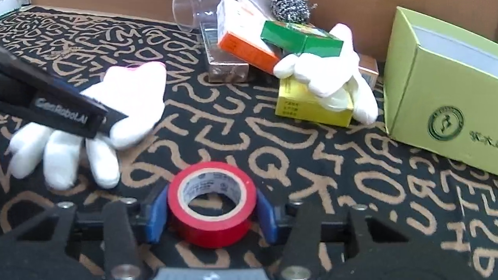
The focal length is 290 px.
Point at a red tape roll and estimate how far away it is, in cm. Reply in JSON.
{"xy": [202, 178], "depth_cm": 14.1}
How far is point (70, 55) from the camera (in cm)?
33.4
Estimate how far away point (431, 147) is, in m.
0.195
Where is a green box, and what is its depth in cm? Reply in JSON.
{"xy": [292, 37], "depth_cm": 24.8}
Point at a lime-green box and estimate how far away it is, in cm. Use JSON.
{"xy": [451, 85], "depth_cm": 16.2}
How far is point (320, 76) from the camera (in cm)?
20.9
